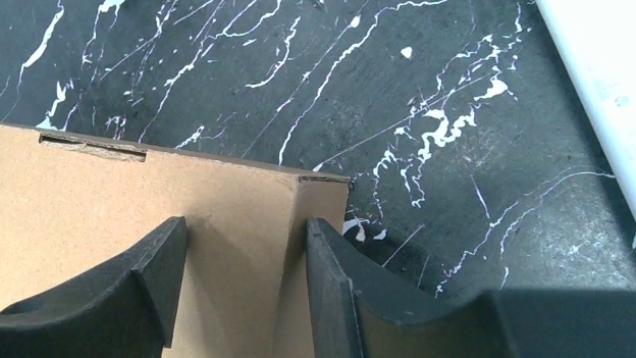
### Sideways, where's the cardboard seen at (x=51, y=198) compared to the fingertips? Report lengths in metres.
0.082 m to the left.

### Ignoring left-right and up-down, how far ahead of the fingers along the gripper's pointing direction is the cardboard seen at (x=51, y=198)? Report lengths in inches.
~1.2 in.

